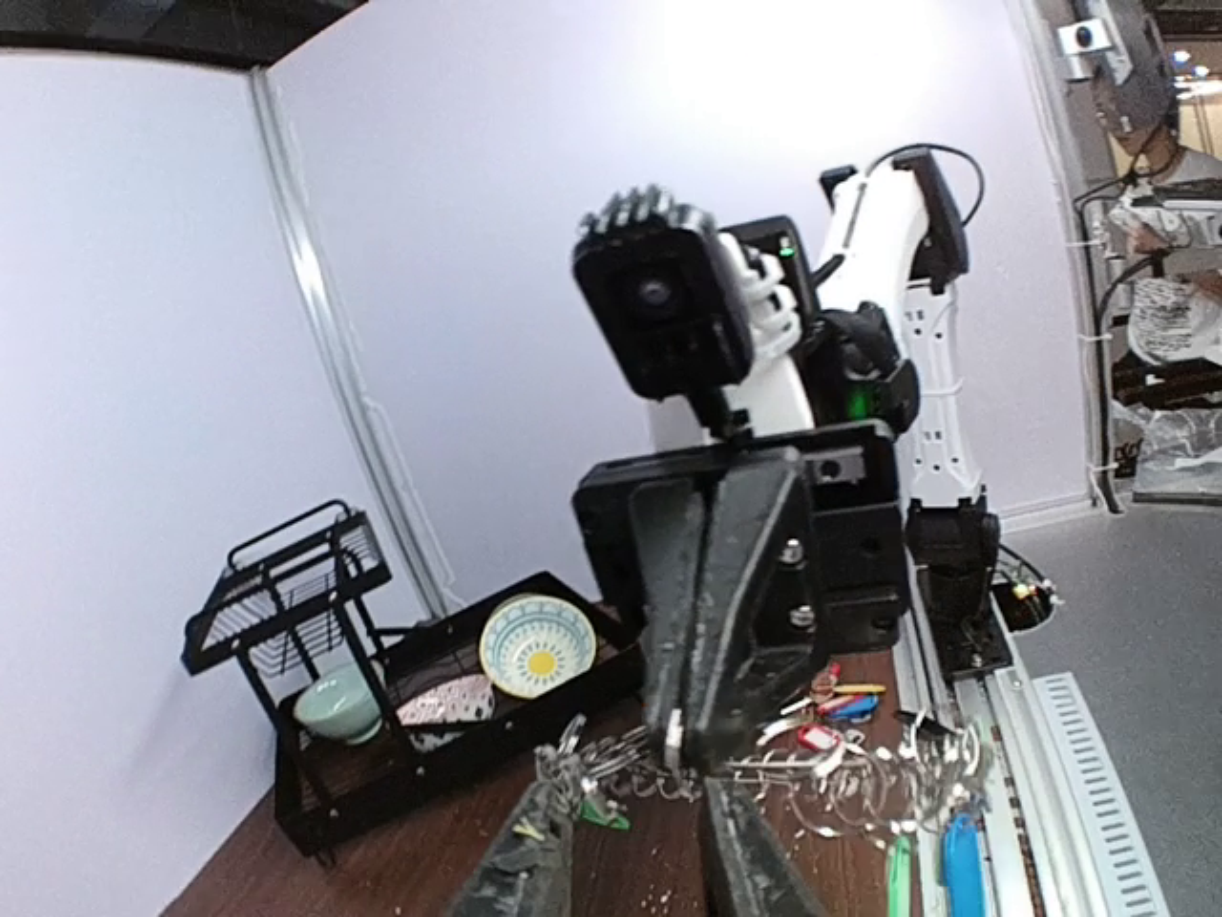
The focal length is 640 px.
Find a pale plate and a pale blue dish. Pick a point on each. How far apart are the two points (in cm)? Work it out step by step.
Pale plate: pixel (537, 644), depth ~ 69.7 cm
Pale blue dish: pixel (337, 707), depth ~ 63.7 cm
Gap across the image ~ 23.5 cm
Depth gap = 69.7 - 63.7 = 6.0 cm
Total distance = sqrt(gap across the image**2 + depth gap**2) = sqrt(23.5**2 + 6.0**2) = 24.3 cm
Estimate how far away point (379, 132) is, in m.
0.776
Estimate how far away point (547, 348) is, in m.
0.837
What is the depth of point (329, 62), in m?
0.748
